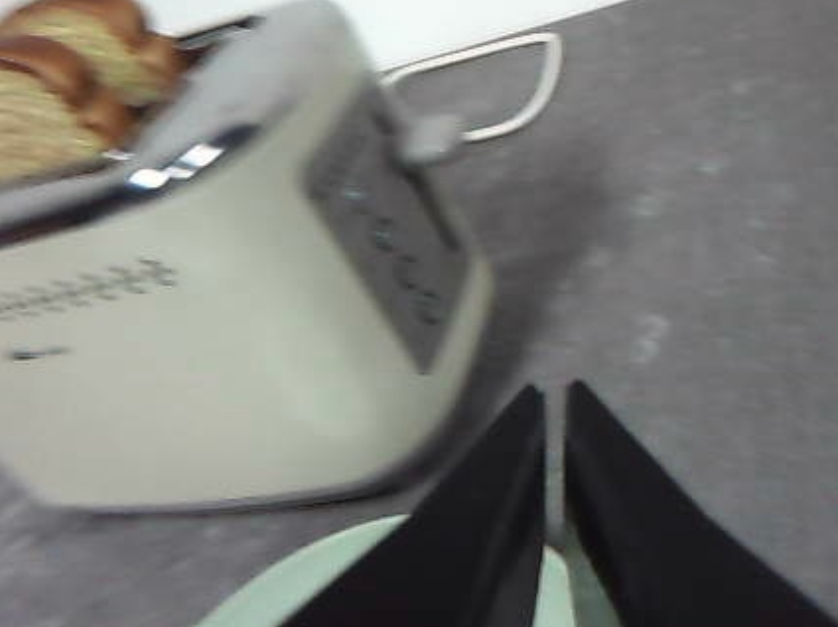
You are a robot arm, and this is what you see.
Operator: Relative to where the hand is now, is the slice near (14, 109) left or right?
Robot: left
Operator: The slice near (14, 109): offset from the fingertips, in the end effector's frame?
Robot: 8.2 inches to the left, 0.9 inches down and 9.1 inches forward
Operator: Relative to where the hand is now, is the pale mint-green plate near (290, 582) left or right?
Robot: left
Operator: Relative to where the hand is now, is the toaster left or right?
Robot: left
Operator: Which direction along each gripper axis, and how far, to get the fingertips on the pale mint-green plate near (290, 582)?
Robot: 4.0 inches to the left, 7.6 inches down and 6.5 inches forward
